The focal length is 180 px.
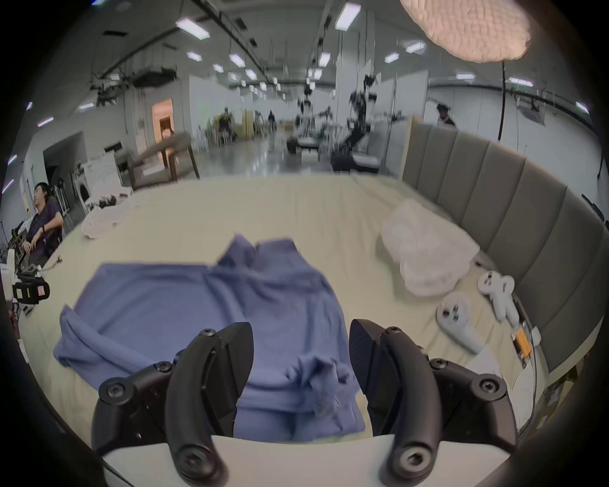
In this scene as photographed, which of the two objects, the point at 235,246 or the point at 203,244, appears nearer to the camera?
the point at 235,246

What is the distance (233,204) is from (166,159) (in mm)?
1590

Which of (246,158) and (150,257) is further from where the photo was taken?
(246,158)

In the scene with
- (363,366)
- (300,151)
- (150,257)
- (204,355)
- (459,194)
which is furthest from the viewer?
(300,151)

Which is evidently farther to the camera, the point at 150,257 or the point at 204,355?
the point at 150,257

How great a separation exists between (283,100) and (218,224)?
6.89 metres

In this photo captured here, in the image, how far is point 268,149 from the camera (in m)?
4.38

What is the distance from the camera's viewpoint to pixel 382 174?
280.1cm

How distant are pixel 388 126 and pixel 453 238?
3.31 metres

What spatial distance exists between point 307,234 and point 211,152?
19.201 feet

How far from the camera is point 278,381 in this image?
0.633 ft

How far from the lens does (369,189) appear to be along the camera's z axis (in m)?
0.73

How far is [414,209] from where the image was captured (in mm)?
396

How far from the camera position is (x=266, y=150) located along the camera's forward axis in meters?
4.22

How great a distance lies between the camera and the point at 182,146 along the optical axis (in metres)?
1.07

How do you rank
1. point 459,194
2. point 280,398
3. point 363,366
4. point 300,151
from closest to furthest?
point 363,366
point 280,398
point 459,194
point 300,151

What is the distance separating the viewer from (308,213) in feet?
1.76

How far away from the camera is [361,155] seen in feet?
7.43

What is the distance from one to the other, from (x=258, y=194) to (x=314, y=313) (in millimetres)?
513

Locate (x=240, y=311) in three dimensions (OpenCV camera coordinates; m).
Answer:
(-0.104, 0.111, 0.270)

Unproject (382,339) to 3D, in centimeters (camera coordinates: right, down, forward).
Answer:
(3.8, 4.7, 7.6)

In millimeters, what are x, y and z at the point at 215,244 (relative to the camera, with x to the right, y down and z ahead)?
(-219, 1, 408)

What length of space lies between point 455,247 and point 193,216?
2.485 feet
